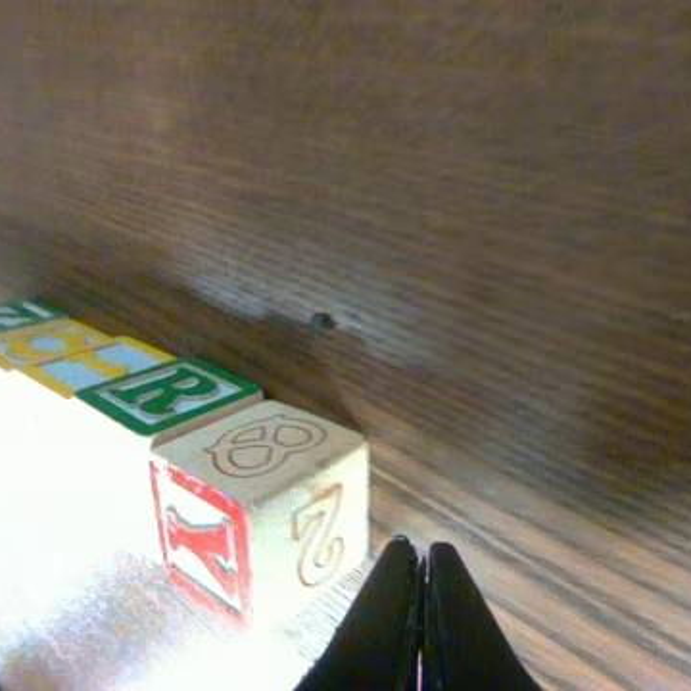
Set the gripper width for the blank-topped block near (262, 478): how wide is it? 4.0 cm.
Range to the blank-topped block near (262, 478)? 11.0 cm.
